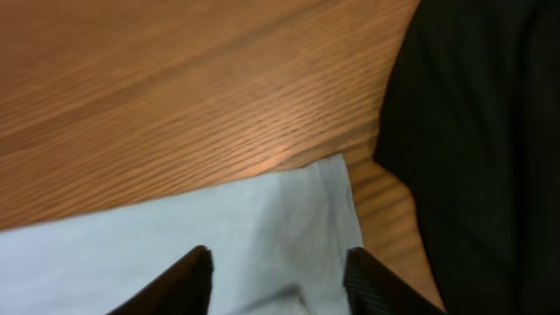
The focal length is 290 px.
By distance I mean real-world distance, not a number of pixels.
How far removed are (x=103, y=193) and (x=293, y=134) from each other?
0.442 feet

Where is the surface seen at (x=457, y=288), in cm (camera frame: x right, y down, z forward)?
(10.3, 7.6, 16.8)

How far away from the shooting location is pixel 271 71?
0.183 meters

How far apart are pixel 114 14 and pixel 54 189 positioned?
0.418ft

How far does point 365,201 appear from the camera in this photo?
0.582 feet

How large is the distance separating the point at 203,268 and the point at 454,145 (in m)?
0.149

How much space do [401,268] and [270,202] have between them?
89 millimetres

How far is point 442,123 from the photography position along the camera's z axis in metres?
0.164

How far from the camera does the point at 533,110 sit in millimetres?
155

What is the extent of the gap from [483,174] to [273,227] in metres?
0.124

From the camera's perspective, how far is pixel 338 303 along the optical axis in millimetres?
178

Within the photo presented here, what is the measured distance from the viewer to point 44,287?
0.198 m

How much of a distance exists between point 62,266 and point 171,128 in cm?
12.3

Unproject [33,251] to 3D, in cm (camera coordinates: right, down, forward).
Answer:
(-17.2, 6.5, 19.9)

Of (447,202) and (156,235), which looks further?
(156,235)

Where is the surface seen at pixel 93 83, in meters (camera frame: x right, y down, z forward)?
(-0.128, -0.051, 0.195)

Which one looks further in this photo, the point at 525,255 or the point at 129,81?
the point at 129,81

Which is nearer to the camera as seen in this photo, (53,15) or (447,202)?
(447,202)

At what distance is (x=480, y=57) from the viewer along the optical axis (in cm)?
16.2

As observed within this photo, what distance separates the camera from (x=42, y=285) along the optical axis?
0.198 meters

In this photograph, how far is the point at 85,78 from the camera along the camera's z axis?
0.196 m
